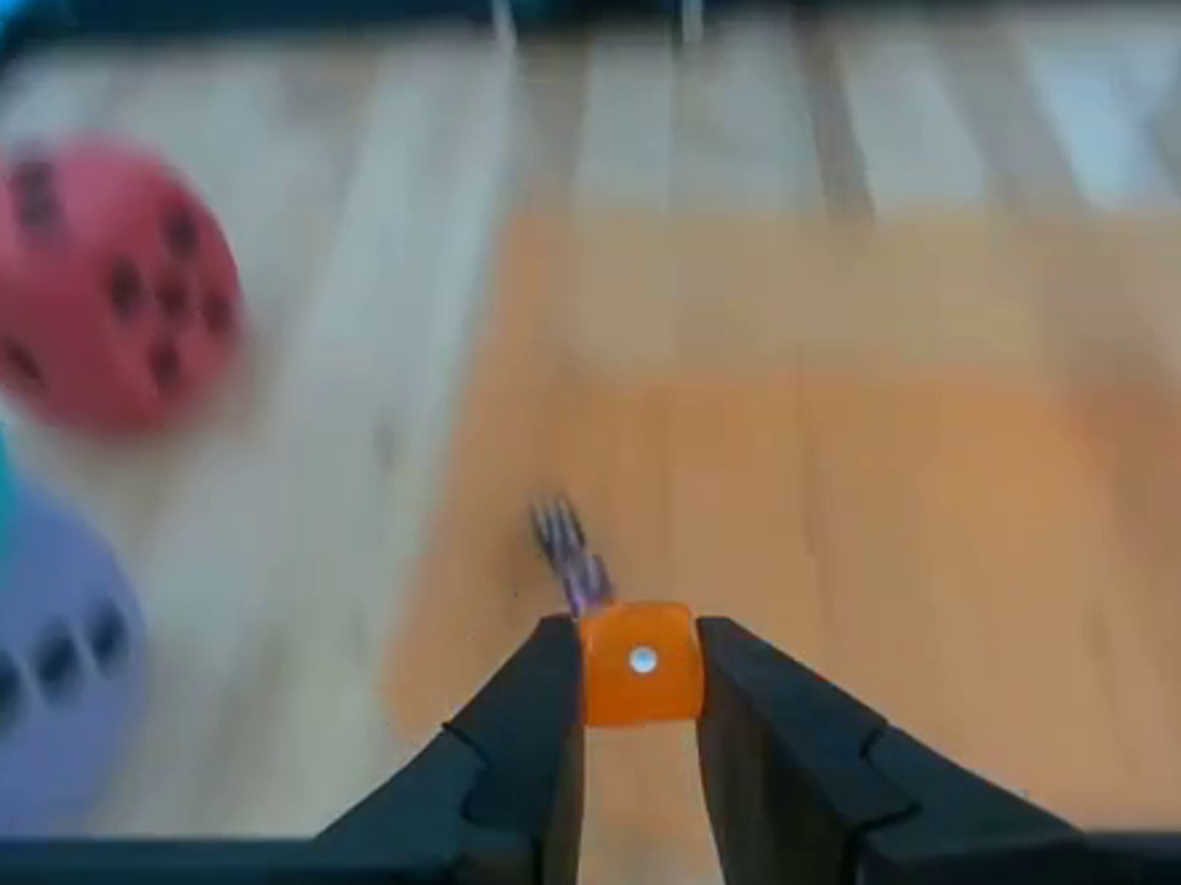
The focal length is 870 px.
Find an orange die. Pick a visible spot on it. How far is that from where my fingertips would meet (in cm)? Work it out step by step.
Where the fingertips would meet: pixel (645, 640), depth ≈ 11.0 cm
Orange die: pixel (641, 635), depth ≈ 9.9 cm
Ahead = object depth - fingertip depth = 9.9 - 11.0 = -1.1 cm
Right of the fingertips ≈ -0.1 cm
Down from the fingertips ≈ -0.2 cm
Total distance = sqrt(ahead^2 + right^2 + down^2) = sqrt((-1.1)^2 + (-0.1)^2 + (-0.2)^2) = 1.1 cm
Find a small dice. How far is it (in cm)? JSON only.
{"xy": [70, 262], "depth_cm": 27.3}
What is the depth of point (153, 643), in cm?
27.1
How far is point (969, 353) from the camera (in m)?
0.306
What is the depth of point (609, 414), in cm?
31.1
